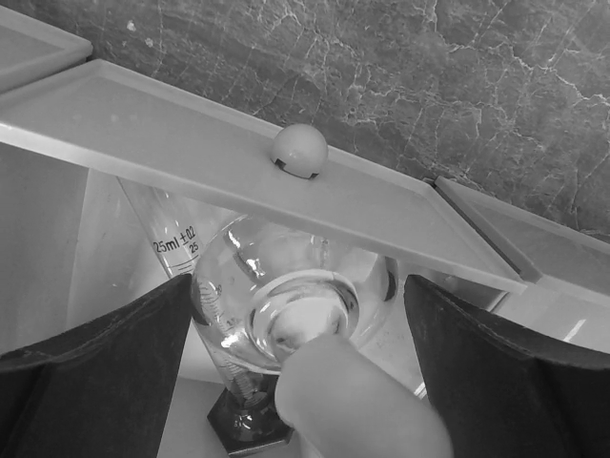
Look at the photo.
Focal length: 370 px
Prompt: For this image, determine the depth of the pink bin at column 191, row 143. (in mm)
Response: 107 mm

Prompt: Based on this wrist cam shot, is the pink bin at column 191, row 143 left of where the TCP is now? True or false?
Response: true

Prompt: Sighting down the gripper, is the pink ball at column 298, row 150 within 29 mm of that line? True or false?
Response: false

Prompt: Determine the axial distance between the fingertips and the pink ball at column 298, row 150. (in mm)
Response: 17 mm

